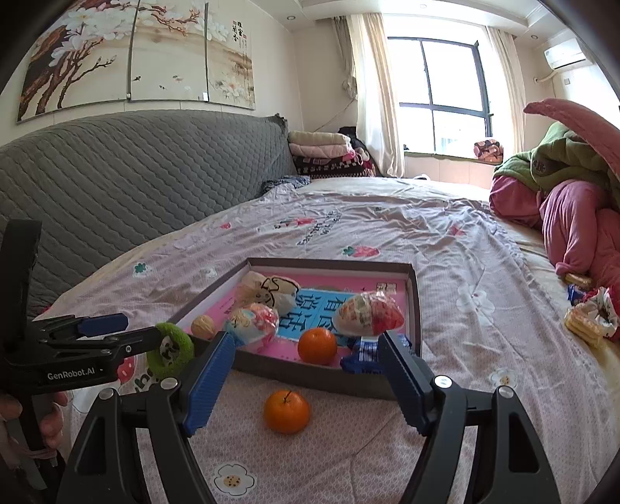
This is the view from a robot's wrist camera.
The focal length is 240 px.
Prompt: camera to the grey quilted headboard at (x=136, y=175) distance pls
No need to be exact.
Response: 0.66 m

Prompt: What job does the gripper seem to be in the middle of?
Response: Apparently picking up or placing fruit at a tray.

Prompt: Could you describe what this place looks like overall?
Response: This is a bedroom with a large bed covered in a pale, floral-patterned sheet, with a shallow tray of fruit and packaged items on it. A grey quilted headboard runs along the left under a floral wall painting in panels, and pink and green bedding is piled on the right. A bright window with pale curtains is at the back, with an air conditioner high on the right wall.

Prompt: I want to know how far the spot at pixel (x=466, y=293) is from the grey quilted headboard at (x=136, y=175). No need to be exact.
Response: 1.03 m

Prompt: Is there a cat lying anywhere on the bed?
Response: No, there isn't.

